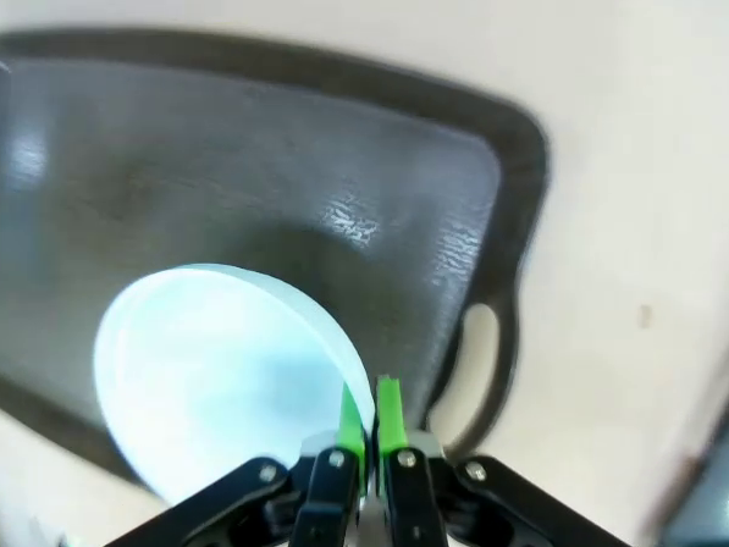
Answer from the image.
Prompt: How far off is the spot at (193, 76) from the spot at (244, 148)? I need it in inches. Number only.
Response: 2.1

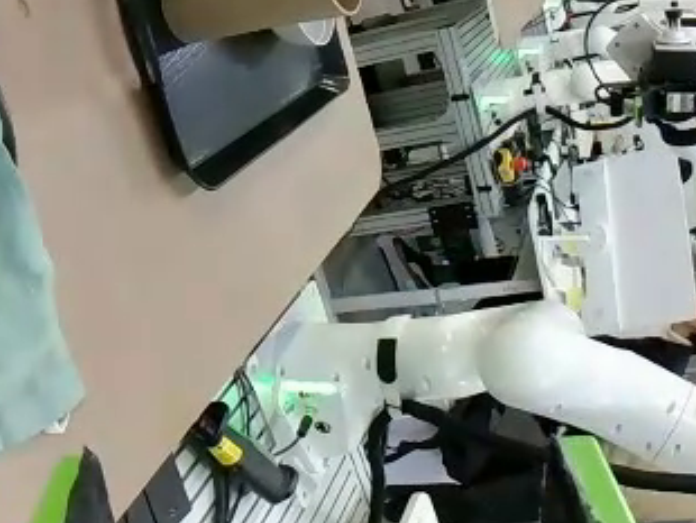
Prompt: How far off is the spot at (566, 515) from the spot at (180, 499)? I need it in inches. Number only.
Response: 30.7

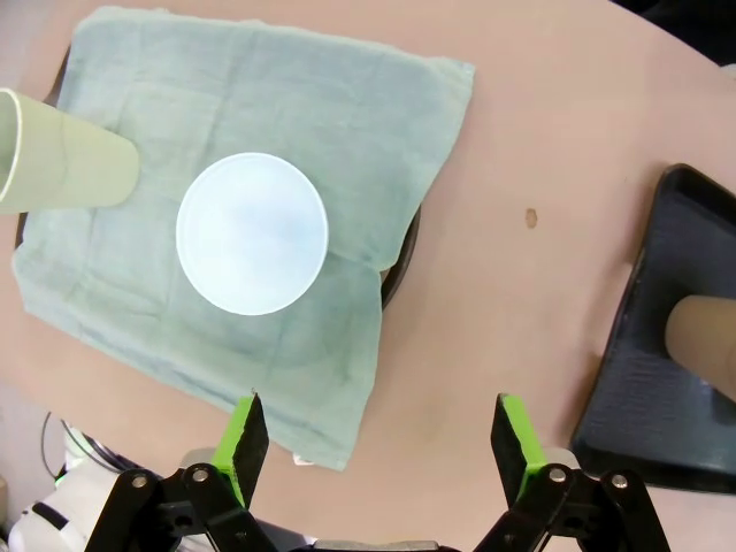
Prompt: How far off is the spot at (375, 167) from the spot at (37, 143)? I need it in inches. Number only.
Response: 9.7

